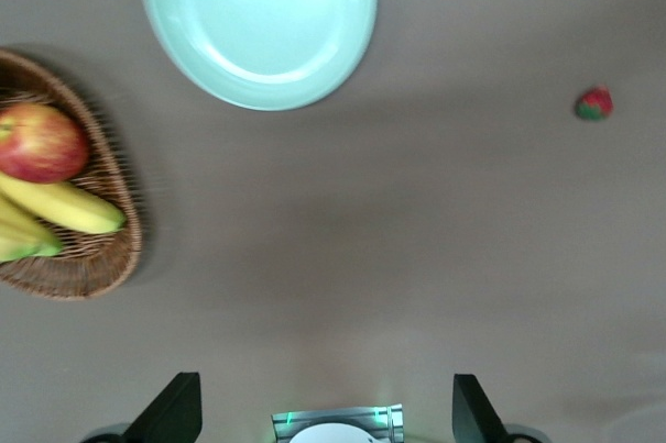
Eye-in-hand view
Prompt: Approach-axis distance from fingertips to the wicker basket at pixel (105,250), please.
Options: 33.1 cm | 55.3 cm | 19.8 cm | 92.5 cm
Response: 33.1 cm

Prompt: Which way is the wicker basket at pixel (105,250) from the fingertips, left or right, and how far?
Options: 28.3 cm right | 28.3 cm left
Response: 28.3 cm left

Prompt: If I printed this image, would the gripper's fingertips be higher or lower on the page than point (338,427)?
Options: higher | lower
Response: higher

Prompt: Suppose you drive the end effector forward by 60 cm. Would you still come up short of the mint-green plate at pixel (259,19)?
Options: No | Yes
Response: No

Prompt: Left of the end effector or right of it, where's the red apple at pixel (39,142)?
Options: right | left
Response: left

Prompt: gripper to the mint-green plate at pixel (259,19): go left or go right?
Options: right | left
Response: left

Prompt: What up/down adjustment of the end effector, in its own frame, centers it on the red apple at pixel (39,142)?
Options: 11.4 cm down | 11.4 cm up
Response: 11.4 cm up

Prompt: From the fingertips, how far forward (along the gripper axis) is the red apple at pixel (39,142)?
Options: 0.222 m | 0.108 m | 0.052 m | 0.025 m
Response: 0.222 m

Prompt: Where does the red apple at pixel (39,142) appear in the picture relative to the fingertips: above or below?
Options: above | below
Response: above

